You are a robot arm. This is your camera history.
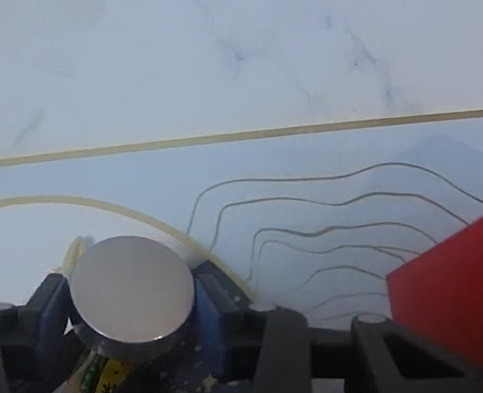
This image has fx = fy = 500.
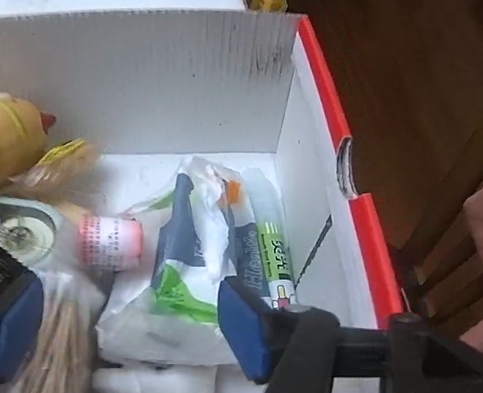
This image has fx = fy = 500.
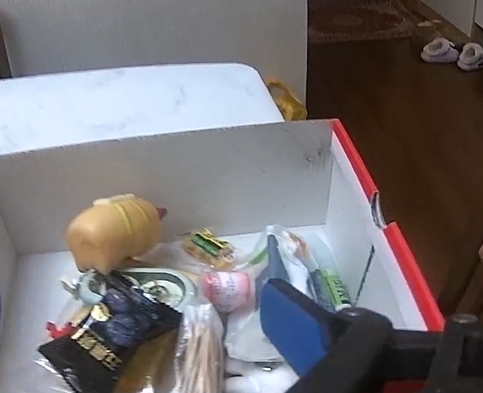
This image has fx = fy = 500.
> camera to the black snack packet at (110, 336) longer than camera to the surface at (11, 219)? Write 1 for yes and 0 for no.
0
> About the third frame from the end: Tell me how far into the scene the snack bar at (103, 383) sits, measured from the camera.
6.1 inches
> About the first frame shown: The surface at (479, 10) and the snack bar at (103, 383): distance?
10.4 inches
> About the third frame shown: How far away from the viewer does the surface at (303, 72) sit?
60.8 inches
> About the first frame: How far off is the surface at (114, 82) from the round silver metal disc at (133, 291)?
5.4 inches
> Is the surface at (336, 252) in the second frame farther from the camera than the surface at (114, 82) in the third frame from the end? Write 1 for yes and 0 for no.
0
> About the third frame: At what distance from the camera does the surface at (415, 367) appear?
3.7 inches
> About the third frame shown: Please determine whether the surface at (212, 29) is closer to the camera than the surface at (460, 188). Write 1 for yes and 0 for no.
1
